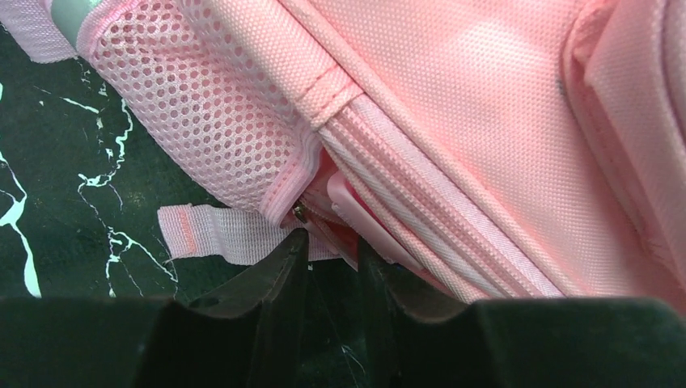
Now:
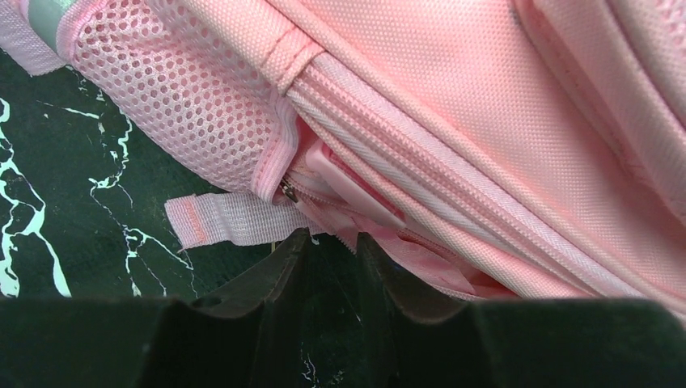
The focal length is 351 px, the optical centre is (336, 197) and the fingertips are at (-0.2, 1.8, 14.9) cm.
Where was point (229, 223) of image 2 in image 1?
[223, 239]
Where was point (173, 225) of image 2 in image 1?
[164, 233]
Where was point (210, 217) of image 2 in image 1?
[204, 229]
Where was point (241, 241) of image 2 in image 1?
[234, 259]
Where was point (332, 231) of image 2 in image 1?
[334, 249]
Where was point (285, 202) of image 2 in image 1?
[293, 225]
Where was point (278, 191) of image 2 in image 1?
[288, 214]
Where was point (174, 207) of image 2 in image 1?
[167, 215]
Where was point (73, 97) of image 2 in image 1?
[73, 87]
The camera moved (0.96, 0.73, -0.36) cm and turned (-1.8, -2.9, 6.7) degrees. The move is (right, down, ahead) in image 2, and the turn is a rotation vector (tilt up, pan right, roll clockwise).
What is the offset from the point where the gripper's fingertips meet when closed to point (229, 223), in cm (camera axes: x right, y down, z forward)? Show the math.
In image 1: (223, 239)
Lens distortion: small
Corrected for the turn = (223, 239) rotated by (1.8, 2.9, -6.7) degrees = (248, 239)
Disparity in x = 248 - 229 = 19 px
Pixels from centre = 248 - 336 = -88 px
Depth = (focal length * move right - pixels from centre * move ahead) / disparity = (351 * 0.96 - (-88) * (-0.36)) / 19 = (336.96 - 31.68) / 19 = 305.28 / 19 = 16.1 cm
Right of the camera = (x - centre x) * depth / focal length = (229 - 336) * 16.1 / 351 = -4.9 cm
Down from the camera = (y - centre y) * depth / focal length = (223 - 197) * 16.1 / 351 = 1.2 cm
Offset = (right, down, depth) - fingertips = (-4.9, 1.2, 16.1) - (-0.2, 1.8, 14.9) = (-4.7, -0.6, 1.2) cm
Is that point where the fingertips would close? maybe
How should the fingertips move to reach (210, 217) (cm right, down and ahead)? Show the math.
In image 1: (204, 229)
Lens distortion: small
Corrected for the turn = (204, 229) rotated by (1.8, 2.9, -6.7) degrees = (228, 231)
Disparity in x = 228 - 210 = 18 px
Pixels from centre = 228 - 336 = -108 px
Depth = (focal length * move right - pixels from centre * move ahead) / disparity = (351 * 0.96 - (-108) * (-0.36)) / 18 = (336.96 - 38.88) / 18 = 298.08 / 18 = 16.6 cm
Right of the camera = (x - centre x) * depth / focal length = (210 - 336) * 16.6 / 351 = -6.0 cm
Down from the camera = (y - centre y) * depth / focal length = (217 - 197) * 16.6 / 351 = 0.9 cm
Offset = (right, down, depth) - fingertips = (-6.0, 0.9, 16.6) - (-0.2, 1.8, 14.9) = (-5.8, -0.9, 1.7) cm
Is that point where the fingertips would close? no
